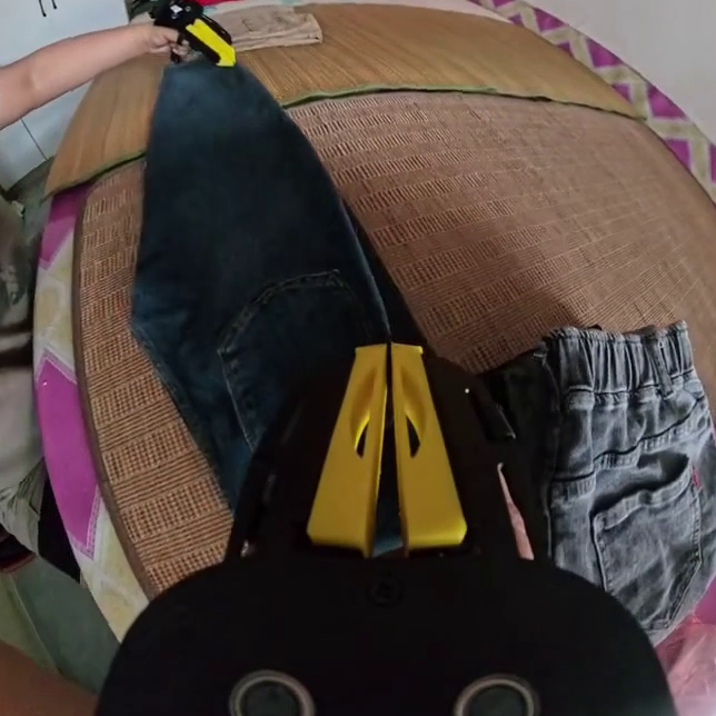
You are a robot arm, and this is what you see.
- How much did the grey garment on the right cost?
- The photo doesn't show what the grey garment cost, so I can't tell.
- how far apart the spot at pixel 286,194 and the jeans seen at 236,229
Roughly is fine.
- I get 95 mm.
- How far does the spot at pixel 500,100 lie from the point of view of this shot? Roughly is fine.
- 621 mm or so.
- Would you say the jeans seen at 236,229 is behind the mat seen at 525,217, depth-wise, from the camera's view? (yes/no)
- no
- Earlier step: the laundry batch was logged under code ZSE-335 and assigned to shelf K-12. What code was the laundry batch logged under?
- The laundry batch was logged under code ZSE-335.
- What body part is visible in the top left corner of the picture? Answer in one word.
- Arm
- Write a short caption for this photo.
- Two grippers with yellow jaws are being used to handle clothing on a bed covered with woven mats.
